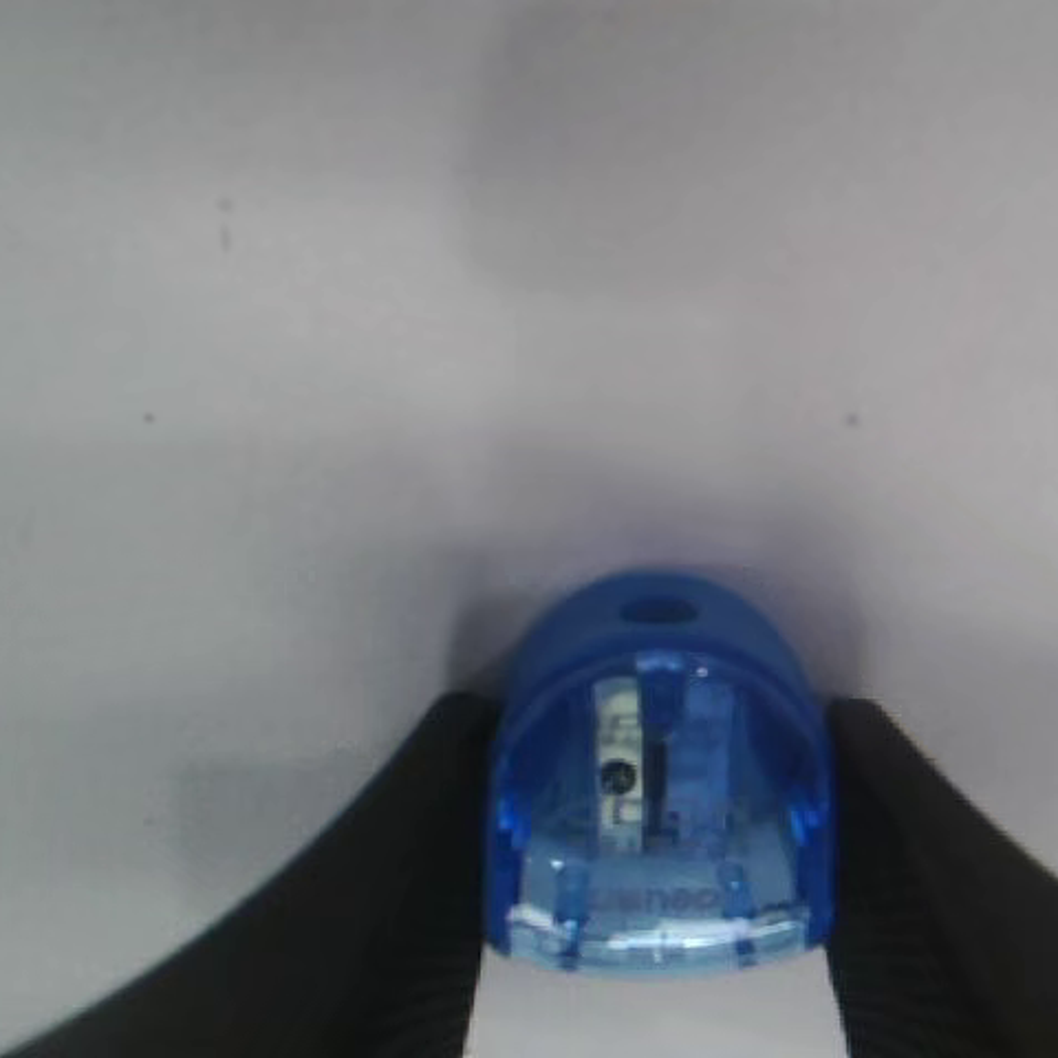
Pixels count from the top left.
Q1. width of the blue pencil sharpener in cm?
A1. 3.3 centimetres

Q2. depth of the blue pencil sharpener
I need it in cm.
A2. 10.7 centimetres

